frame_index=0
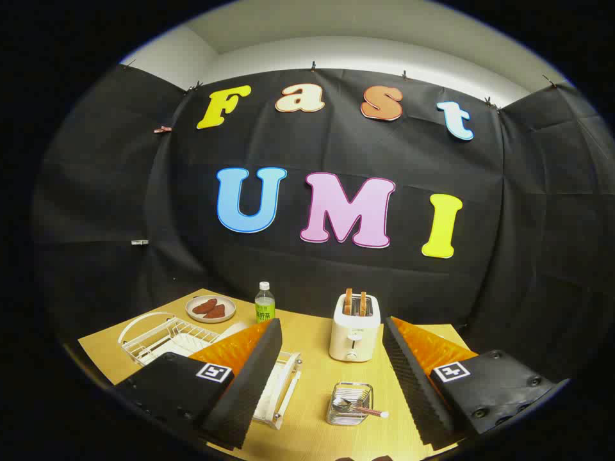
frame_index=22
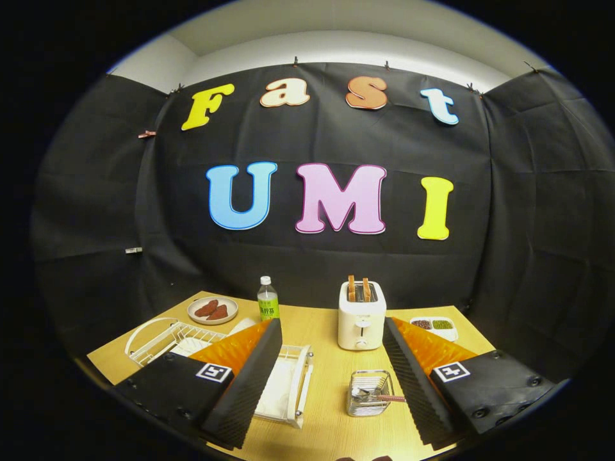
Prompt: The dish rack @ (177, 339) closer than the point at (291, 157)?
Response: yes

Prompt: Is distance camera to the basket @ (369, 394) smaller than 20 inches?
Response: yes

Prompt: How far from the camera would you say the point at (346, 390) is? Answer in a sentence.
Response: In this image, the depth of the point at (346, 390) is roughly 13 inches.

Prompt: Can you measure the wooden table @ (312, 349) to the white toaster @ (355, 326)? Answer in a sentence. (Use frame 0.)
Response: The direct distance between the wooden table @ (312, 349) and the white toaster @ (355, 326) works out to 8 inches.

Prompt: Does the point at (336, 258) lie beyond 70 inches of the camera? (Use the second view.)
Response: no

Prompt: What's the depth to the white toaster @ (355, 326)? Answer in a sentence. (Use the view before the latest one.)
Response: The white toaster @ (355, 326) lies at roughly 18 inches from the camera.

